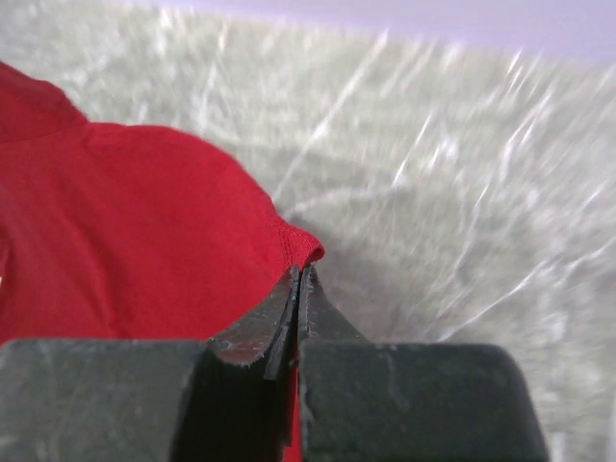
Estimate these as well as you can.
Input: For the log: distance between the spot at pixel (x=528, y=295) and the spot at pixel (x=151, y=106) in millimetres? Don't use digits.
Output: five hundred forty-seven millimetres
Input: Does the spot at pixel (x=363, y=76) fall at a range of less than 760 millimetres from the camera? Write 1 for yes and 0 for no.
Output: 1
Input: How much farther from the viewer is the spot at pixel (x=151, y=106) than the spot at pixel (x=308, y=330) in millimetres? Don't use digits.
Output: four hundred sixty-eight millimetres
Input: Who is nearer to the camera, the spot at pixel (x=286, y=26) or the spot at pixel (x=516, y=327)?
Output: the spot at pixel (x=516, y=327)
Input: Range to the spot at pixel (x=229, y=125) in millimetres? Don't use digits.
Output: five hundred thirteen millimetres
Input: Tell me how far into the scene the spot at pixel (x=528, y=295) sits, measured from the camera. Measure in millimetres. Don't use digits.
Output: three hundred seventy-nine millimetres
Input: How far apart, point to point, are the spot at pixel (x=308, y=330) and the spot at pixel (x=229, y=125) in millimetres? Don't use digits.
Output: four hundred seventy-two millimetres
